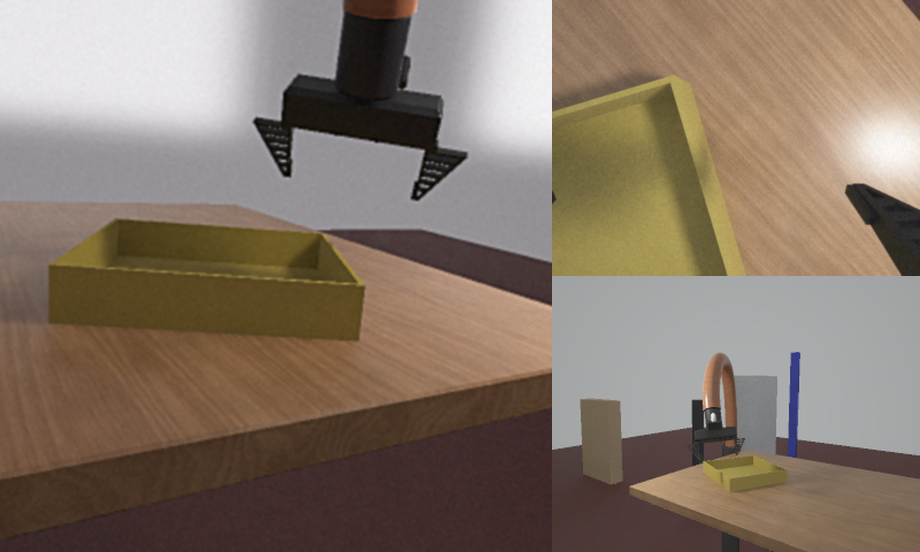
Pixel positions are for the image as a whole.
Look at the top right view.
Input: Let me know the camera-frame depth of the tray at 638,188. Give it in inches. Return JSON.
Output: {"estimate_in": 7.4}
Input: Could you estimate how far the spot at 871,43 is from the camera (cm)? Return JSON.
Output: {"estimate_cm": 17.3}
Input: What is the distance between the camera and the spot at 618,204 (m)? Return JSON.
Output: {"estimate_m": 0.189}
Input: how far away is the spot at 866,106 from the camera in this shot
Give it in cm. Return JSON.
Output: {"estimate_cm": 17.7}
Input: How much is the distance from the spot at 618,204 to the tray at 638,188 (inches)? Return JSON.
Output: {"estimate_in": 0.8}
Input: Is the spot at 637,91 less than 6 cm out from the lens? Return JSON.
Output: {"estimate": false}
